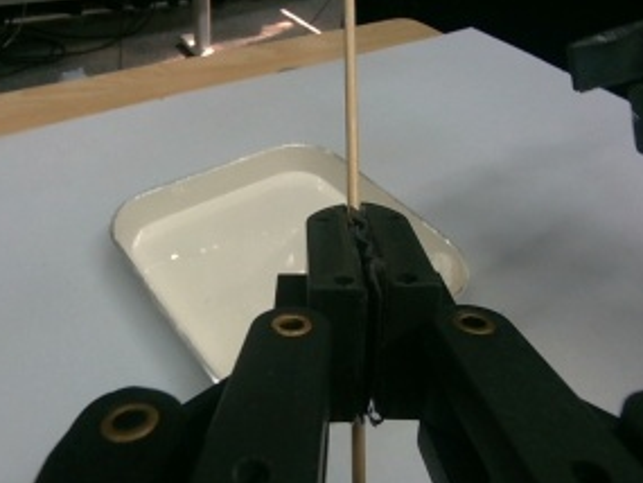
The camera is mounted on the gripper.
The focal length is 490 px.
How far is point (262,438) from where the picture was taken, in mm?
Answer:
52 mm
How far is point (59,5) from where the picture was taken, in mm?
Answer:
1824 mm
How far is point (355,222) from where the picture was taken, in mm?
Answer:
101 mm
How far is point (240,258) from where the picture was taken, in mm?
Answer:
269 mm
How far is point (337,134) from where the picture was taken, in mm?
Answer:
378 mm
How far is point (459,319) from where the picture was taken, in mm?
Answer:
75 mm
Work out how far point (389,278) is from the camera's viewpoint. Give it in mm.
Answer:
79 mm
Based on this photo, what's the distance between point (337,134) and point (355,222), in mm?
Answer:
288 mm
